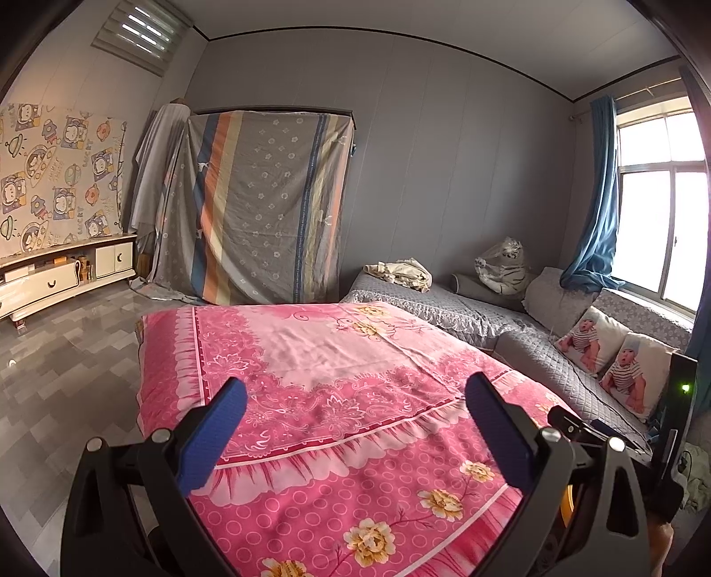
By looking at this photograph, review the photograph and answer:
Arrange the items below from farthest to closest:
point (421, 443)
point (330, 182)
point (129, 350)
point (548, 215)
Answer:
point (548, 215) > point (330, 182) > point (129, 350) > point (421, 443)

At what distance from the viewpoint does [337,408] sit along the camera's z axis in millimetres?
378

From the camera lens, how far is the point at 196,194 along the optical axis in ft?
6.03

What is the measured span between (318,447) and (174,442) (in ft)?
0.87

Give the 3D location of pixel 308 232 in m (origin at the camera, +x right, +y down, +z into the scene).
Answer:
(-0.342, -0.495, 1.888)

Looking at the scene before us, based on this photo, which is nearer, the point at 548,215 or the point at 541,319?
the point at 541,319

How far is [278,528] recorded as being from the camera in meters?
0.17

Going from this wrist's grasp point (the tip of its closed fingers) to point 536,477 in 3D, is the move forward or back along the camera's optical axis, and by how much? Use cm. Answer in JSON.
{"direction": "back", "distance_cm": 8.0}

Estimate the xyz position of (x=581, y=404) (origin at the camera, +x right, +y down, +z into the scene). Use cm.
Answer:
(83.2, 38.0, 70.4)

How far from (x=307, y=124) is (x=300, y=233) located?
2.740ft

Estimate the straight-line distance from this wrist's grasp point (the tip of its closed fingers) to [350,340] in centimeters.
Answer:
48.1

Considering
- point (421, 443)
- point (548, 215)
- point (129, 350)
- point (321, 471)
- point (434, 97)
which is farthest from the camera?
point (548, 215)

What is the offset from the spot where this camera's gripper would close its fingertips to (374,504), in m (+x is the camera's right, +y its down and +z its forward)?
(0.018, 0.168, 0.088)

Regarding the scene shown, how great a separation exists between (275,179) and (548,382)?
2.08 m

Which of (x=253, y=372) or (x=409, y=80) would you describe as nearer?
(x=253, y=372)

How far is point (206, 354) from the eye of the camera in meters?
0.42

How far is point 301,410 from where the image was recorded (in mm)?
357

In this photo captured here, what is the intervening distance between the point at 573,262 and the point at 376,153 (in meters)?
1.87

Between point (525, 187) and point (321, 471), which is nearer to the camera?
point (321, 471)

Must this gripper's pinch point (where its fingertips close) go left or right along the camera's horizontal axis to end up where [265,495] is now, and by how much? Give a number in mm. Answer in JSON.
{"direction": "left", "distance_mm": 88}

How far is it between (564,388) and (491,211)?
6.172 ft

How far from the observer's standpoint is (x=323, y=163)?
68.96 inches

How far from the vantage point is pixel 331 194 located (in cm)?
182.4

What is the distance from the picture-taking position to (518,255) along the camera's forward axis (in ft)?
6.69

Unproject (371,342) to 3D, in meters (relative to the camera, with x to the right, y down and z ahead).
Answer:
(0.033, 0.092, 0.617)

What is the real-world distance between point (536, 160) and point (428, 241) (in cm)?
148.4

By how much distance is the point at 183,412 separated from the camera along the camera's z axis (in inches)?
11.03
